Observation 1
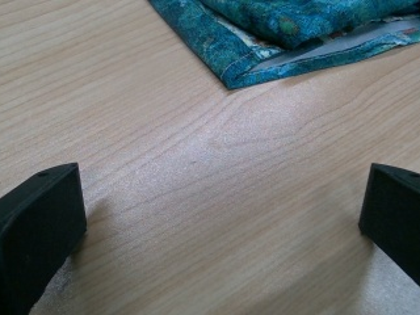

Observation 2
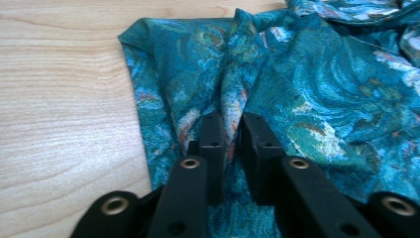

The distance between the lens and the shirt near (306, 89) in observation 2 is 12.3 centimetres.
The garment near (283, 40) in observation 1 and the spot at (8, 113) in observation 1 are 11.8 centimetres apart.
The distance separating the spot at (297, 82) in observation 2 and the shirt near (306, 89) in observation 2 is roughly 0.6 centimetres.
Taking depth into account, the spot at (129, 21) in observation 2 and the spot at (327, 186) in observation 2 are 14.3 centimetres apart.
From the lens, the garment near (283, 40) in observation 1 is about 12.2 centimetres away.
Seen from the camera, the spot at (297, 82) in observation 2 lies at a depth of 12.4 centimetres.
